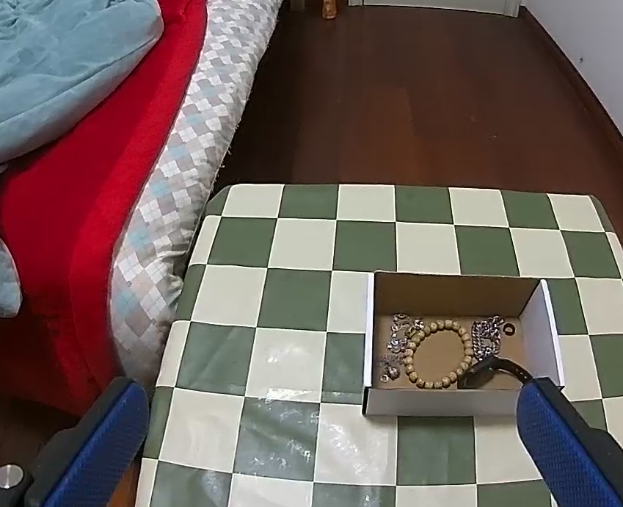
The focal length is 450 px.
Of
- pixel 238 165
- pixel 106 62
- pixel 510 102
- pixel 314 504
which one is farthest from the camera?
pixel 510 102

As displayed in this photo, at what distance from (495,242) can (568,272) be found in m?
0.098

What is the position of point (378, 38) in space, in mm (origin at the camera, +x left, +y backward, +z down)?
(-282, -1778, -929)

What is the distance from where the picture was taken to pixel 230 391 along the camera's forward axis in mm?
413

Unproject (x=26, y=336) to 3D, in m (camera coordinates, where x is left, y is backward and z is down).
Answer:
(0.384, -0.512, 0.111)

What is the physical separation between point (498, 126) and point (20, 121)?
52.92 inches

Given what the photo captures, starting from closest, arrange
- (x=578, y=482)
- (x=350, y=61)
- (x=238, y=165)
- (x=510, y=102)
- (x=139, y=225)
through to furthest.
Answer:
(x=578, y=482) < (x=139, y=225) < (x=238, y=165) < (x=510, y=102) < (x=350, y=61)

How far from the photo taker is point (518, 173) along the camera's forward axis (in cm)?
120.7

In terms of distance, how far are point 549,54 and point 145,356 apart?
6.560 feet

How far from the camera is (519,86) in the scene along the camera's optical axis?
1512 millimetres

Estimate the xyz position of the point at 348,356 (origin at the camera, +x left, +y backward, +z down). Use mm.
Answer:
(-36, -430, 100)

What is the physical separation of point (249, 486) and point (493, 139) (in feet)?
4.163

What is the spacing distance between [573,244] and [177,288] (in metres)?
0.491

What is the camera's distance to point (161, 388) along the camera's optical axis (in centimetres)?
41.6

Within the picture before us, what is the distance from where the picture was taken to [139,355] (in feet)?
1.642

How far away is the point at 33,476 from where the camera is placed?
0.069 meters

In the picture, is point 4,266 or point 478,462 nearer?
point 478,462

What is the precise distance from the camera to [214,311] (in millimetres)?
471

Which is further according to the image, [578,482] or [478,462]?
[478,462]

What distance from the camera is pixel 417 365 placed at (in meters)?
0.418

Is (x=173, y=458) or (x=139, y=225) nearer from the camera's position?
(x=173, y=458)

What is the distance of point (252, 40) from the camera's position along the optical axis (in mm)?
931

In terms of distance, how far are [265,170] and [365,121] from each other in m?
0.374
